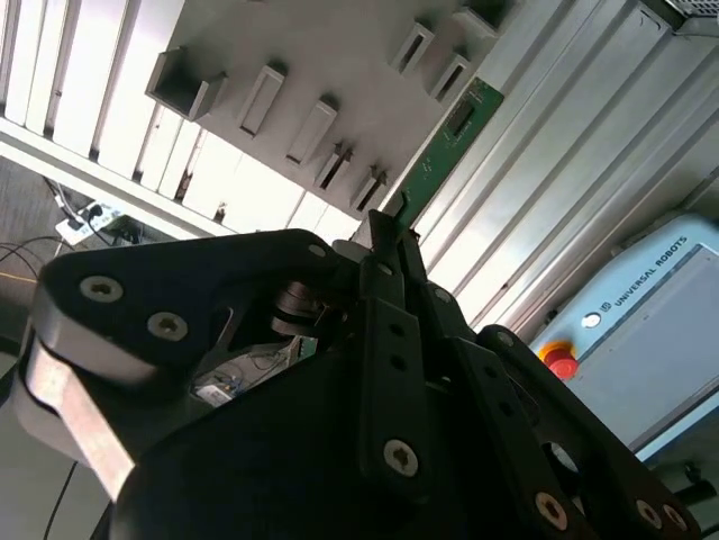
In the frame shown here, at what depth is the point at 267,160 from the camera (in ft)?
1.244

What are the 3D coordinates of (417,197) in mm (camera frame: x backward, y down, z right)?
(-164, -25, 22)

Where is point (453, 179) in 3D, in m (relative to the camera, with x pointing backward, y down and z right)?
(-0.392, -0.077, 0.084)

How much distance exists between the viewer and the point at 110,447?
0.066 m

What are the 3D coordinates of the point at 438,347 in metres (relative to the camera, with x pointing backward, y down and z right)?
(-0.110, 0.020, 0.020)

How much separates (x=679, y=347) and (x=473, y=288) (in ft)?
0.699

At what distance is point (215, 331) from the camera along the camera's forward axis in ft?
0.316

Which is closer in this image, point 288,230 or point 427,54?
point 288,230

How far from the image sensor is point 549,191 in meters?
0.394

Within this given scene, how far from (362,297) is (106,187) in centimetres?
39.0

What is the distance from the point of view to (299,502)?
0.198 ft

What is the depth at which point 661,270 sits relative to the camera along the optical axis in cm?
38.7

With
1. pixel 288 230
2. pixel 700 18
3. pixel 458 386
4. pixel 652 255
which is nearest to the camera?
pixel 458 386

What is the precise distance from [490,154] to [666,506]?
33.0 cm

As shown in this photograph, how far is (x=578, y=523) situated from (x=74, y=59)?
437mm

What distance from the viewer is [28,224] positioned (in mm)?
1345

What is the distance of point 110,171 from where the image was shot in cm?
39.8

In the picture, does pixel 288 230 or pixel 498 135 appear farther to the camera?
pixel 498 135

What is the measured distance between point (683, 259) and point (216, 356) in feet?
1.402

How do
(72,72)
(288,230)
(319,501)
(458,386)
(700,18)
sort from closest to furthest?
(319,501), (458,386), (288,230), (700,18), (72,72)

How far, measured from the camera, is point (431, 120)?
360 mm

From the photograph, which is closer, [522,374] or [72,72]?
[522,374]

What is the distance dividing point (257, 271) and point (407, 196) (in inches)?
3.26
